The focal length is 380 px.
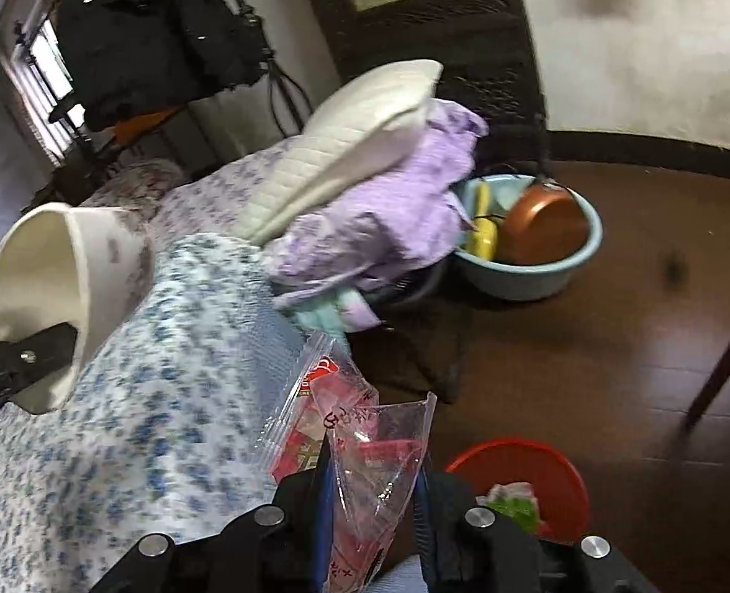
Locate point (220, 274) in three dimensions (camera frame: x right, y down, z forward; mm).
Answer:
(-192, -33, 486)

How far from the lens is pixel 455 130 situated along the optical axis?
793 mm

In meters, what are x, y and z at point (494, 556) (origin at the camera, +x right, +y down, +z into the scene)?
(0.025, 0.050, 0.058)

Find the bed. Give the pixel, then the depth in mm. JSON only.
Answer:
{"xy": [138, 423], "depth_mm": 244}

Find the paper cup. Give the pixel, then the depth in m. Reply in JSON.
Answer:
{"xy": [64, 286], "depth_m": 0.124}

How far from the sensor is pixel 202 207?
47.55 inches

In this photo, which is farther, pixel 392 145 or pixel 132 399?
pixel 392 145

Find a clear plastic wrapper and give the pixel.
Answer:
[368, 454]

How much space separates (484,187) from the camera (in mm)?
934

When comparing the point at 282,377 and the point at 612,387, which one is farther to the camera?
the point at 612,387

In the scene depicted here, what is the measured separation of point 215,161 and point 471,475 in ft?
6.27

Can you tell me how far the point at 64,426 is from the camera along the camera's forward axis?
289 millimetres

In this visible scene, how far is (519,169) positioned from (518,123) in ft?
0.49

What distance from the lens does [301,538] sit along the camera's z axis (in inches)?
2.71

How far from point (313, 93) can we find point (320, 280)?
1.09m

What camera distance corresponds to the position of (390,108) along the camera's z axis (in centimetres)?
45.7

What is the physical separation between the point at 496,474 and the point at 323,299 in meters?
0.38

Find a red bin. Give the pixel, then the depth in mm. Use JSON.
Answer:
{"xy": [542, 472], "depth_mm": 457}

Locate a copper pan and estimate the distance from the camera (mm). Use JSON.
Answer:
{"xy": [545, 227], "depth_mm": 728}

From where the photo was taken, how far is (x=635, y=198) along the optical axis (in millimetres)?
975

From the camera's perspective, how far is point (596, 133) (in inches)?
43.53

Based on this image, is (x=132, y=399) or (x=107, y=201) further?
(x=107, y=201)

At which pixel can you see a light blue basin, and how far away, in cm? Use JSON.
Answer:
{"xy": [536, 280], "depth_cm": 73.9}
